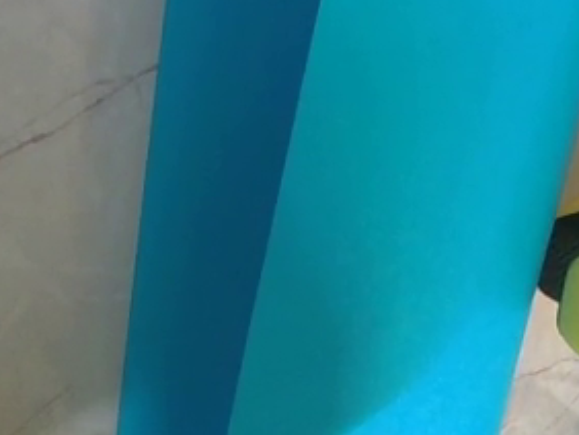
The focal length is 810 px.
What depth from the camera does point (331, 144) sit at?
0.262 feet

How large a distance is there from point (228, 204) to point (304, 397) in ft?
0.084

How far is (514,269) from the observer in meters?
0.129

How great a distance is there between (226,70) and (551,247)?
9.6cm

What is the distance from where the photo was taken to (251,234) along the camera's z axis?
0.255 feet

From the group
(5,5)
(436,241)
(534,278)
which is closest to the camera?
(5,5)

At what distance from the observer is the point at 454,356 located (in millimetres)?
119

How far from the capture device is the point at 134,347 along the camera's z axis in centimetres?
8.8

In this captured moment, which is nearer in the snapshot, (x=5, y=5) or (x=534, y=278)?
(x=5, y=5)

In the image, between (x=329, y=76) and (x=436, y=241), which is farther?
(x=436, y=241)

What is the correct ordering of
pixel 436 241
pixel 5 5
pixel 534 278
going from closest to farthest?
pixel 5 5 → pixel 436 241 → pixel 534 278

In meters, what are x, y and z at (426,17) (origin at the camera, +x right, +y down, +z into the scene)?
(0.015, -0.022, 0.086)

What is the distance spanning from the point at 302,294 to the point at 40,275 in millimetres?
26

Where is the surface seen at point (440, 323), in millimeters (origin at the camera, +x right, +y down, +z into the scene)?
(21, 15, 112)

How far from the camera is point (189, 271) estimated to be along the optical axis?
0.270 ft

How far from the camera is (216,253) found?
0.080 metres

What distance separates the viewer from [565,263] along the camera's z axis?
15.3 centimetres

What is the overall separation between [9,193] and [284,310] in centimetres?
2.9

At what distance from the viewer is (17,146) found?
0.072m

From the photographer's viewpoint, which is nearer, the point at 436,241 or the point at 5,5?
the point at 5,5

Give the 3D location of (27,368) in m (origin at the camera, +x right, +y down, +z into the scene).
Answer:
(-0.026, 0.015, 0.080)

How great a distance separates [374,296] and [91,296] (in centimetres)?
3.3
